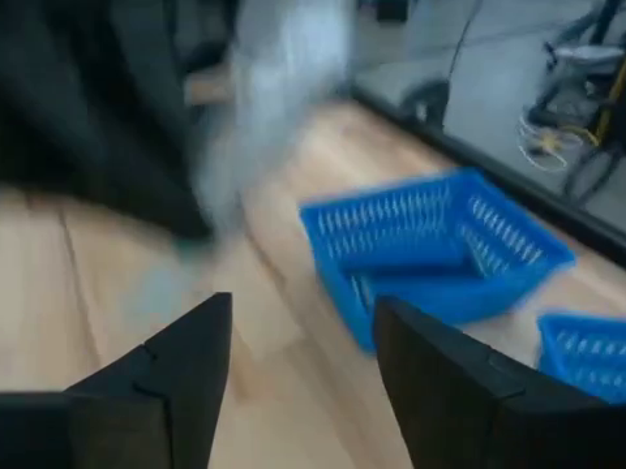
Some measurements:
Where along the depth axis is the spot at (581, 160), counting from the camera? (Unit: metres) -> 2.002 m.
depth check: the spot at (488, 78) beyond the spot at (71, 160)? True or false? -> True.
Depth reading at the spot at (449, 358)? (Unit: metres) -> 0.072 m.
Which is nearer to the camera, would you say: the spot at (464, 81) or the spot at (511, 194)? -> The spot at (511, 194).
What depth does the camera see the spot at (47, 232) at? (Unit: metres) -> 0.358 m.
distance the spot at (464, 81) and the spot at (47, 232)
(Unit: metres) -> 3.058 m.
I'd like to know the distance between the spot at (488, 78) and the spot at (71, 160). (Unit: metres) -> 3.307 m.
